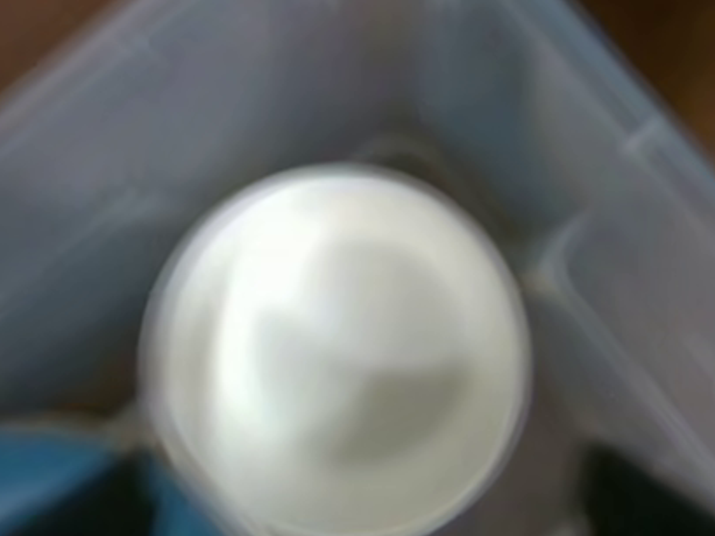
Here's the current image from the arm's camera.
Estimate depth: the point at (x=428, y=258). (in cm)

21.1 cm.

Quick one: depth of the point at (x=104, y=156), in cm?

26.5 cm.

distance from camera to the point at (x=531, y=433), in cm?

23.3 cm.

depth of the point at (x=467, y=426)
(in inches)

7.9 in.

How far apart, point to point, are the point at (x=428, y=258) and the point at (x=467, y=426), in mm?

62 mm.

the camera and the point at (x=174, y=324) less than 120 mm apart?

No.

